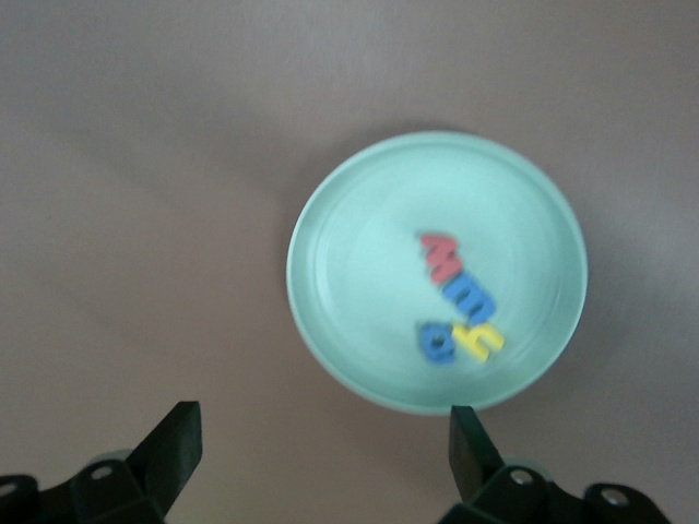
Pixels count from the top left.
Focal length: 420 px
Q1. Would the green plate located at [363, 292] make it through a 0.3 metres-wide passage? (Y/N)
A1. Y

